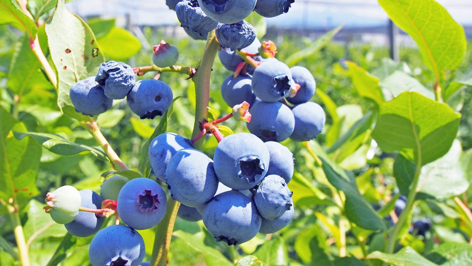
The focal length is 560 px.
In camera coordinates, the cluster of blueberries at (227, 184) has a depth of 14.3 centimeters.
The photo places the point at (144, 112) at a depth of 16.2 centimeters.
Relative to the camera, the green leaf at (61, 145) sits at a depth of 18.4 centimeters.
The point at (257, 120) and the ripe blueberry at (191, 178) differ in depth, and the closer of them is the ripe blueberry at (191, 178).
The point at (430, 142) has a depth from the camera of 21.7 centimeters.
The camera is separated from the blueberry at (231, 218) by 14.3 centimeters.
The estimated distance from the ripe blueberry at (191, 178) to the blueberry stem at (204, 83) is 3.3 centimeters.
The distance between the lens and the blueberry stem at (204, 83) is 16.3 centimeters.
